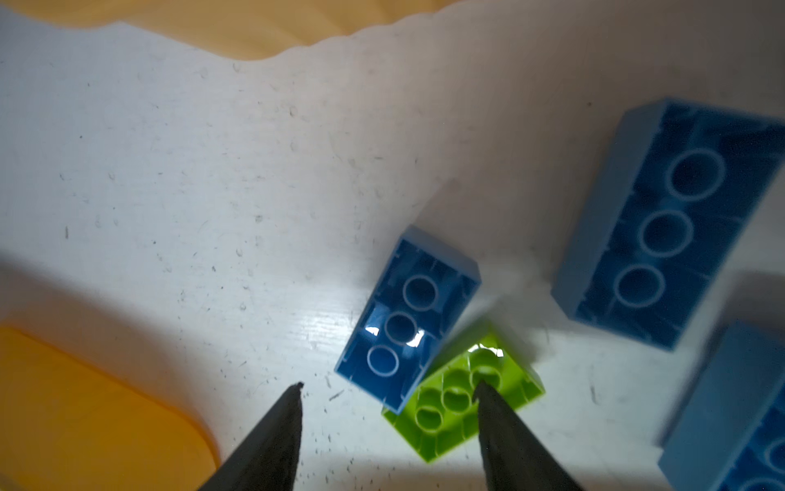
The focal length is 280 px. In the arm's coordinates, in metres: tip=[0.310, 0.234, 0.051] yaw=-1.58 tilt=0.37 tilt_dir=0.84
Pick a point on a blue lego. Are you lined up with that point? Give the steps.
Blue lego: at (693, 162)
Spot straight below the gripper: (401, 362)
Gap right in the image ≈ 0.082 m
Gap up in the image ≈ 0.074 m
Image right, in the arm's axes = (cos(yaw), sin(yaw)) = (cos(-1.58), sin(-1.58)) = (-0.009, -1.000)
Image up, in the arm's axes = (-sin(yaw), cos(yaw)) = (1.000, -0.009)
Move = gap right × image right + gap up × image up = 0.082 × (-0.009, -1.000) + 0.074 × (1.000, -0.009) = (0.073, -0.083) m
Goal = tip + move = (0.310, 0.234) + (0.073, -0.083) = (0.383, 0.151) m
Length of the move = √(0.073² + (-0.083)²) = 0.111 m
Lined up (within 0.02 m)? 0.111 ≥ 0.02, so no
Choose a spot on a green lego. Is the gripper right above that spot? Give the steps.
Green lego: at (434, 423)
Spot straight below the gripper: (401, 362)
Gap right in the image ≈ 0.013 m
Gap up in the image ≈ -0.034 m
Image right, in the arm's axes = (cos(yaw), sin(yaw)) = (cos(-1.58), sin(-1.58)) = (-0.009, -1.000)
Image up, in the arm's axes = (-sin(yaw), cos(yaw)) = (1.000, -0.009)
Move = gap right × image right + gap up × image up = 0.013 × (-0.009, -1.000) + (-0.034) × (1.000, -0.009) = (-0.034, -0.013) m
Goal = tip + move = (0.310, 0.234) + (-0.034, -0.013) = (0.276, 0.221) m
Length of the move = √((-0.034)² + (-0.013)²) = 0.036 m
Lined up (within 0.02 m)? 0.036 ≥ 0.02, so no
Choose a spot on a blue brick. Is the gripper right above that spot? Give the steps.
Blue brick: at (715, 466)
Spot straight below the gripper: (401, 362)
Gap right in the image ≈ 0.108 m
Gap up in the image ≈ -0.019 m
Image right, in the arm's axes = (cos(yaw), sin(yaw)) = (cos(-1.58), sin(-1.58)) = (-0.009, -1.000)
Image up, in the arm's axes = (-sin(yaw), cos(yaw)) = (1.000, -0.009)
Move = gap right × image right + gap up × image up = 0.108 × (-0.009, -1.000) + (-0.019) × (1.000, -0.009) = (-0.020, -0.108) m
Goal = tip + move = (0.310, 0.234) + (-0.020, -0.108) = (0.290, 0.126) m
Length of the move = √((-0.020)² + (-0.108)²) = 0.110 m
Lined up (within 0.02 m)? 0.110 ≥ 0.02, so no
